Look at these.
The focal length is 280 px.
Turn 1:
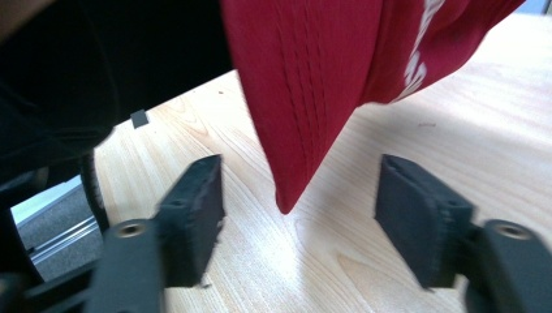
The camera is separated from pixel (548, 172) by 201 millimetres.
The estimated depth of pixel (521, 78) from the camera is 291 millimetres.
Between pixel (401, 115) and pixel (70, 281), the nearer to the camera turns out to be pixel (70, 281).
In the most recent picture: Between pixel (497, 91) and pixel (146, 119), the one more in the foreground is pixel (497, 91).
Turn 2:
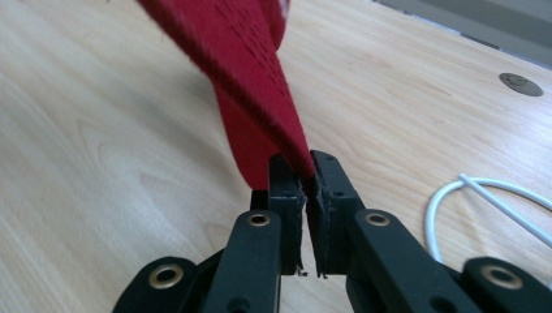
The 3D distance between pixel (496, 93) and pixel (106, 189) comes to 394 millimetres.
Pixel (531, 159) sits 247 millimetres from the camera.
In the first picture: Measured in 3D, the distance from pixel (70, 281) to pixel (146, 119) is 373 millimetres.
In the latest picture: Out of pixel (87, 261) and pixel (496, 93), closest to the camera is pixel (87, 261).
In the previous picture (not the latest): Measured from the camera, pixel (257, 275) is 188 millimetres away.
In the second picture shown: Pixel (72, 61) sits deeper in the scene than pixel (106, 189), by 78 millimetres.
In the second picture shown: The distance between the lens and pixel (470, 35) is 1152 millimetres.
